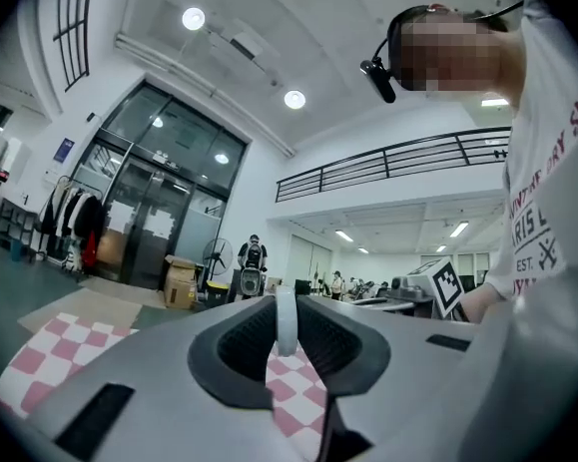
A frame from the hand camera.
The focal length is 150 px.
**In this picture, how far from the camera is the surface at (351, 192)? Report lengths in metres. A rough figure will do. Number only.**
2.78

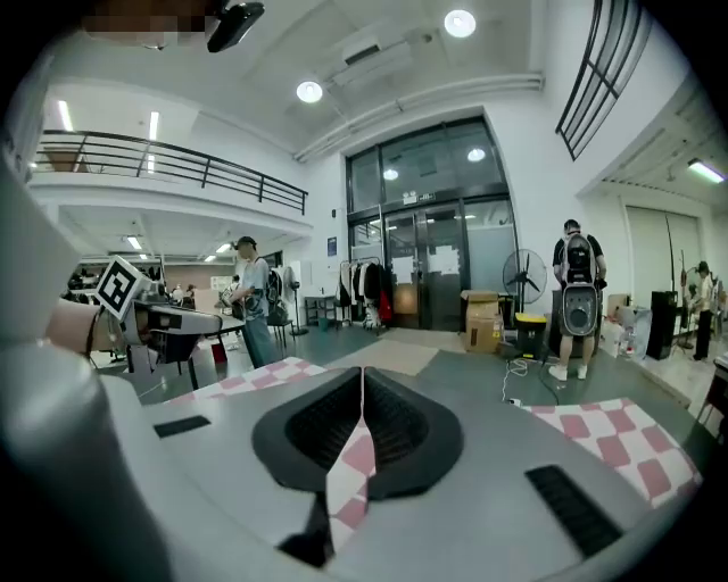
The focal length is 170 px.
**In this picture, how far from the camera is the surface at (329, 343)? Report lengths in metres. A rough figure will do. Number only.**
2.89

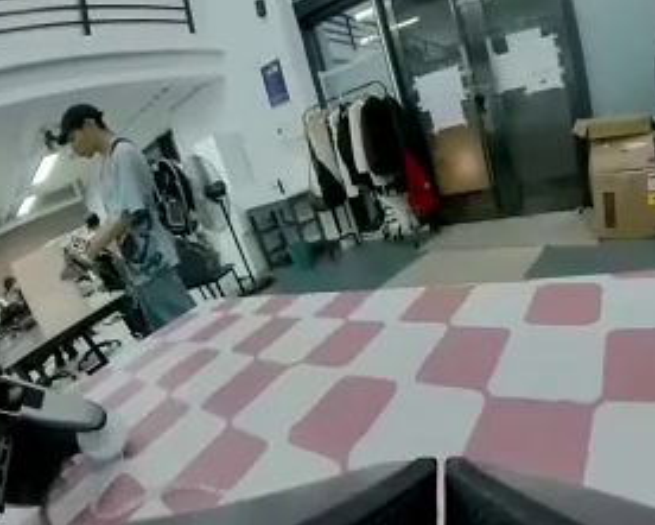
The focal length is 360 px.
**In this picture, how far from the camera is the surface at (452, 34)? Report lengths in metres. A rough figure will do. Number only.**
2.79

